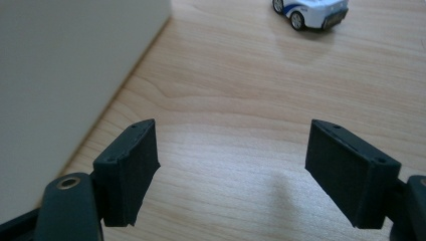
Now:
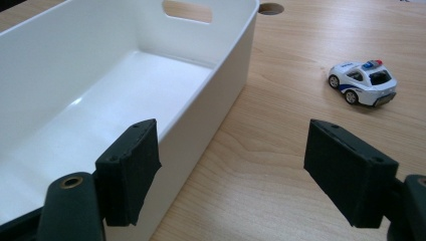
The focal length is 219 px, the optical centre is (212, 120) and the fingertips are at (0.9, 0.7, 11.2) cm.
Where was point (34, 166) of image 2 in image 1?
out of view
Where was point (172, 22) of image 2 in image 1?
out of view
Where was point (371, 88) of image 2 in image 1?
[317, 4]
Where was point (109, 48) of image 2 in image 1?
out of view
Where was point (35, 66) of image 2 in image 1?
out of view
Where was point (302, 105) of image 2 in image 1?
[240, 37]
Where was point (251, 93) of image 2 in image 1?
[177, 28]
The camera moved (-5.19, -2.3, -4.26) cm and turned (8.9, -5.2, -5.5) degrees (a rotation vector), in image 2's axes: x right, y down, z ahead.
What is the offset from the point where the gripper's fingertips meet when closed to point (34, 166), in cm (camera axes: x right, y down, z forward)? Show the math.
Match in image 1: out of view, so can't triangulate
Estimated depth ≈ 21.5 cm
Right of the camera ≈ -17.7 cm
Down from the camera ≈ 4.6 cm
Offset = (right, down, depth) - fingertips = (-17.7, 4.6, 21.5) - (0.9, 0.7, 11.2) = (-18.6, 3.9, 10.3) cm
Between the fingers? no
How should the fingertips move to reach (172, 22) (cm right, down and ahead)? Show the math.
Match in image 1: out of view, so can't triangulate
Estimated depth ≈ 28.5 cm
Right of the camera = (x - centre x) * depth / focal length = (172 - 212) * 28.5 / 219 = -5.2 cm
Down from the camera = (y - centre y) * depth / focal length = (22 - 120) * 28.5 / 219 = -12.8 cm
Offset = (right, down, depth) - fingertips = (-5.2, -12.8, 28.5) - (0.9, 0.7, 11.2) = (-6.1, -13.5, 17.3) cm
Between the fingers? no
